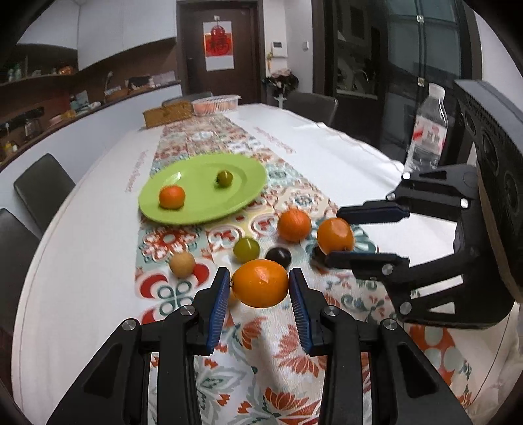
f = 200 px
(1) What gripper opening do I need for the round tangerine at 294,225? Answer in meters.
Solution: 0.039 meters
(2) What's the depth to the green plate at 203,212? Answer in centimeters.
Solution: 25.7 centimeters
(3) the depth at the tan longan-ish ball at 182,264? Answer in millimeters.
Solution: 190 millimeters
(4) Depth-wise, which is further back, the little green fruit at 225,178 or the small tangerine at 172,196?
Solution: the little green fruit
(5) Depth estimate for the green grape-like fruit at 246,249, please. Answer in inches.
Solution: 8.0 inches
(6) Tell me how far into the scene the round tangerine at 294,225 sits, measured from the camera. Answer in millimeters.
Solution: 218 millimeters
